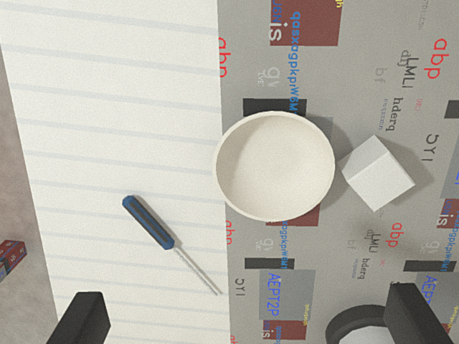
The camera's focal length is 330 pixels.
Question: Could you estimate how far the screwdriver is from the fingertips of the gripper (centimetres)? A rough figure will do. Number only.
Answer: 20

Question: Does the cube appear on the right-hand side relative to the gripper? (Y/N)
Answer: Y

Question: State the distance between the gripper fingertips and the bowl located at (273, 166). Use centimetres. A rough figure will do. Number only.
Answer: 17

Question: What lateral and vertical jog brings the TCP onto the line toward point (403, 69) (centimetres)? A rough figure will do.
Answer: right: 12, up: 6

Question: Does the direction the gripper faces take it within 5 cm of point (386, 52)? (Y/N)
Answer: N

Question: The cube: how far in front of the fingers, along the direction the hand points (centimetres)? A rough figure will do. Number only.
Answer: 13

